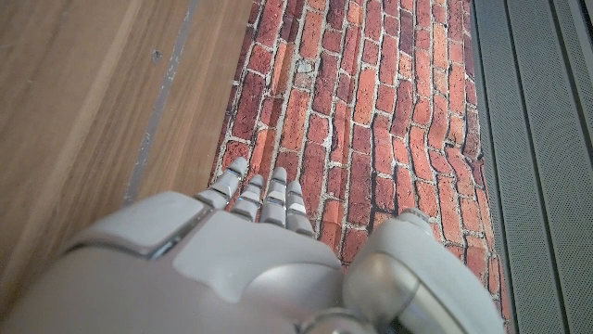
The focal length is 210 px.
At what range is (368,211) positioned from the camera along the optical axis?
1.809 feet

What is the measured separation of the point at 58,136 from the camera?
14.2 cm

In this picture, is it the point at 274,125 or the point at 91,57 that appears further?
the point at 274,125

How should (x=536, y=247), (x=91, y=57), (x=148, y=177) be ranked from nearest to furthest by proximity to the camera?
(x=91, y=57) < (x=148, y=177) < (x=536, y=247)

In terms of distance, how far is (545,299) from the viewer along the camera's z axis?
3.294ft

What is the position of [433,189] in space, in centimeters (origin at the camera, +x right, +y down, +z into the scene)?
(39.2, 4.2, 60.8)

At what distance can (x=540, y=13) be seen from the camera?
1283 millimetres

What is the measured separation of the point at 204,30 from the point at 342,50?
0.474 m

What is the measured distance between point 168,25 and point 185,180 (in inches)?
8.49

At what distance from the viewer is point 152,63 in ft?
0.739

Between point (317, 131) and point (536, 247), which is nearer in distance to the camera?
point (317, 131)

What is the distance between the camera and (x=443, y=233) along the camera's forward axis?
0.566 metres

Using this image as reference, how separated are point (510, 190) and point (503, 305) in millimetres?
935

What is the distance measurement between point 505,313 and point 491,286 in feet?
0.282

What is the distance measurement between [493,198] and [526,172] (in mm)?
201

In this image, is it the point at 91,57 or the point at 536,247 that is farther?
the point at 536,247

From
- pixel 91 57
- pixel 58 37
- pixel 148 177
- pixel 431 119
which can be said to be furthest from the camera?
pixel 431 119

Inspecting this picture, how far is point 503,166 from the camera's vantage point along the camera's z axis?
1245mm

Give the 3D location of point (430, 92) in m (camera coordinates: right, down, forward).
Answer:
(0.450, -0.262, 0.712)

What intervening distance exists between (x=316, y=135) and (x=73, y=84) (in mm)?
492

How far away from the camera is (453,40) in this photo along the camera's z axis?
0.798 metres

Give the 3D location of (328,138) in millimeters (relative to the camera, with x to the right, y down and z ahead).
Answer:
(82, -96, 598)

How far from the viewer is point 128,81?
0.640 ft
